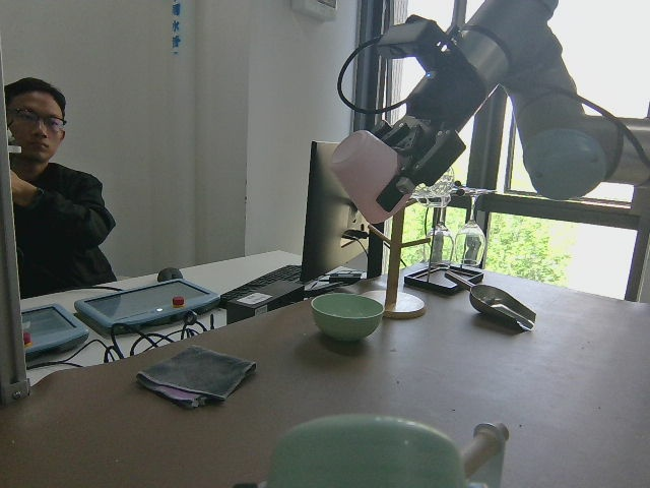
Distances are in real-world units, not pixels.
1. How far does the spot at <220, 21> sit from the spot at <382, 52>?
Around 221.7 centimeters, point to point.
2. How much farther from the camera is the spot at <181, 138> than the spot at <144, 324>?
Estimated 155.8 centimeters.
3. Report the depth value at the spot at <113, 429>.
Roughly 55.0 centimeters.
